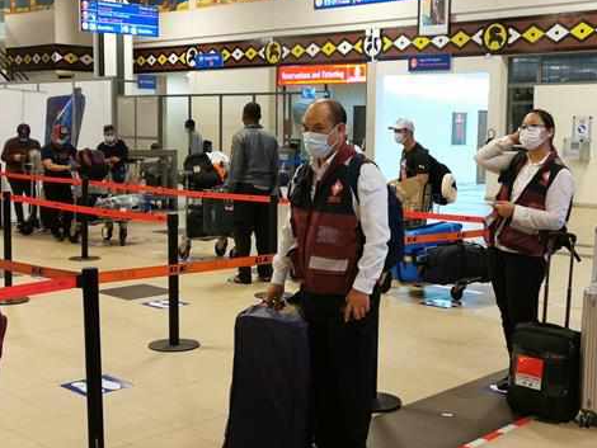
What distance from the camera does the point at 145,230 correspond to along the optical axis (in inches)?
500

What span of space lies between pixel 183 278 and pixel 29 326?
2388 mm

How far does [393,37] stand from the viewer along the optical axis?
1525 centimetres

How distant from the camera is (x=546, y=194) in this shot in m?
4.62

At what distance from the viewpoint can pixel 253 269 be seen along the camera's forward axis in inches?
344

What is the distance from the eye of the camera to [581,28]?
12686mm

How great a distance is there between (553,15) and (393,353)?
883 cm

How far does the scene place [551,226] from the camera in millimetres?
4541

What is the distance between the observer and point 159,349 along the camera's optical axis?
590 centimetres

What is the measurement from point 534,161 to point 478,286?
151 inches

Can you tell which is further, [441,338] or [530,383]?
[441,338]

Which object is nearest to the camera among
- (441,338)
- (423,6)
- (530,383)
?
(530,383)

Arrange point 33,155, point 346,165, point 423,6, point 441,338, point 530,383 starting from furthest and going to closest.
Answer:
point 423,6 > point 33,155 > point 441,338 > point 530,383 > point 346,165

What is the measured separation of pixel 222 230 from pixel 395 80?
7306mm

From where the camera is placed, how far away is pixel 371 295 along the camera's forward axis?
3.61 metres

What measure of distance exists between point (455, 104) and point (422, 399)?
14.4 meters

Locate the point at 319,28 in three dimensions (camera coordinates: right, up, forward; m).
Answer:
(0.41, 3.78, 16.37)

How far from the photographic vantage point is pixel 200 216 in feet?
33.8

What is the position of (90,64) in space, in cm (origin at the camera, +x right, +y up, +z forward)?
(-483, 373, 1983)

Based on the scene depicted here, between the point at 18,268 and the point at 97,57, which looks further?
the point at 97,57

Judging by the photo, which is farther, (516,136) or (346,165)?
(516,136)

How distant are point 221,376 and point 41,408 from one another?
113 centimetres

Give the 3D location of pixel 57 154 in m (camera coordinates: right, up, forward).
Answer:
(-3.32, 0.96, 11.74)
